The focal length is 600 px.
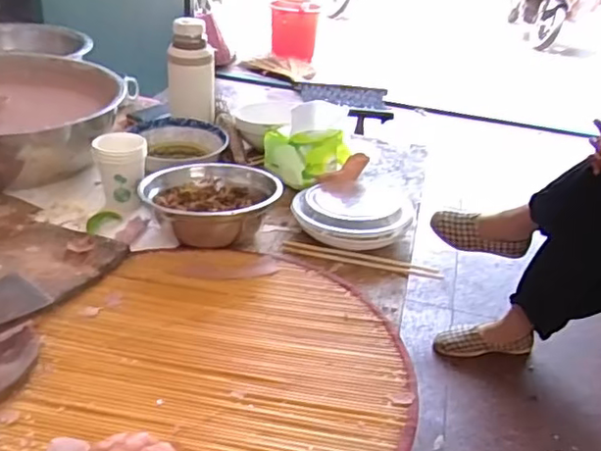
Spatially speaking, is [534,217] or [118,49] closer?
[534,217]

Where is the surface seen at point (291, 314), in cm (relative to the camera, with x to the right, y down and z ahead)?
(-1.0, 10.2, 68.0)

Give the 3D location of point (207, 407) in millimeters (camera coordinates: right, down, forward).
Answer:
(-87, 170, 553)

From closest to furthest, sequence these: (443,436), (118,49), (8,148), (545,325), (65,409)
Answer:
(65,409)
(8,148)
(443,436)
(545,325)
(118,49)

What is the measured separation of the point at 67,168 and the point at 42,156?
42mm

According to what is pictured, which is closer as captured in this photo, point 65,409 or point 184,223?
point 65,409

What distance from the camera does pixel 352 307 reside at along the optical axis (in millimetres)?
691

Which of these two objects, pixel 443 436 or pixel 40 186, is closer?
pixel 40 186

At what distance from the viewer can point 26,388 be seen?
0.555 m

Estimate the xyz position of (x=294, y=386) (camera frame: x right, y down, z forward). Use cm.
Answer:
(-0.6, 16.1, 59.0)

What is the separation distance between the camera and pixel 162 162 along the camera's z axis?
36.89 inches

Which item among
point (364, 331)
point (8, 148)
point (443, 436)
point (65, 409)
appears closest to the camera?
point (65, 409)

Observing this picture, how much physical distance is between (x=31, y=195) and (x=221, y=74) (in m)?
1.951

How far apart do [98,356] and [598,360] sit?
113.4cm

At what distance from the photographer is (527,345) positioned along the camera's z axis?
1.313m

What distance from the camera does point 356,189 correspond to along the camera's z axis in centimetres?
92.0

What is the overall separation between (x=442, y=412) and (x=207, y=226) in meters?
0.687

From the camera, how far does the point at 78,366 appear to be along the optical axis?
589mm

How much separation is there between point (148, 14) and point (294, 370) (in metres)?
1.980

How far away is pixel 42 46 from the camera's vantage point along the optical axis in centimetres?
124.6

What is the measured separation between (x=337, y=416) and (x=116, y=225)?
43.9cm

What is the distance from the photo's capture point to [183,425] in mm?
532

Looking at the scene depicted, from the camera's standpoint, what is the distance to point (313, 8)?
9.173ft
